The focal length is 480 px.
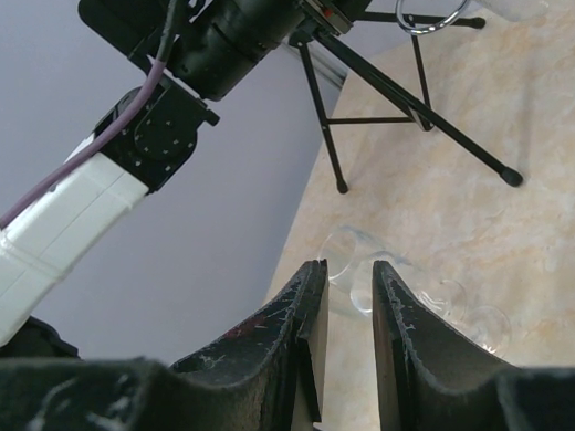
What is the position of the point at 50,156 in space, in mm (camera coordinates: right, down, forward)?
(-358, -91, 788)

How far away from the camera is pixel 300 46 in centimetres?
60.9

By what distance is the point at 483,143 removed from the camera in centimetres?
62.4

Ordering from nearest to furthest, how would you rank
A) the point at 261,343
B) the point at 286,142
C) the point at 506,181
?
1. the point at 261,343
2. the point at 506,181
3. the point at 286,142

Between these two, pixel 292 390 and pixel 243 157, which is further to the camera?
pixel 243 157

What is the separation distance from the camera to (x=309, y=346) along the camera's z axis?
0.346ft

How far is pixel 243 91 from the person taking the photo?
97.1cm

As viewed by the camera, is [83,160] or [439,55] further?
[439,55]

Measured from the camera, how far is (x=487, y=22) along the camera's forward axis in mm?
730

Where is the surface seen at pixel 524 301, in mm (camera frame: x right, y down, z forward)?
(253, 92, 480)

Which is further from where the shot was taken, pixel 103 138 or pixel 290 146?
pixel 290 146

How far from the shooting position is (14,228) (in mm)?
383

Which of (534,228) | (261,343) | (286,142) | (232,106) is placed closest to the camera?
(261,343)

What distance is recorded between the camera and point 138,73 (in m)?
0.862

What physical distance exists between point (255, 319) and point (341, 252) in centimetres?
38.8

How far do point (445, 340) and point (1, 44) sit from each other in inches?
33.63

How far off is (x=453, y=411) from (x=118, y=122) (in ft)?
1.151

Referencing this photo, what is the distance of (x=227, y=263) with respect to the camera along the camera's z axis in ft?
3.064

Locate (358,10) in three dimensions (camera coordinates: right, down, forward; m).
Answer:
(0.053, -0.154, 0.350)

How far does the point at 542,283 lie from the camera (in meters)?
0.471

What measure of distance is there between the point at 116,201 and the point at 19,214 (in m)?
0.070

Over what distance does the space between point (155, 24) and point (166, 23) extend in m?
0.012

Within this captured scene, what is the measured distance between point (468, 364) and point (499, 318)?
479 mm
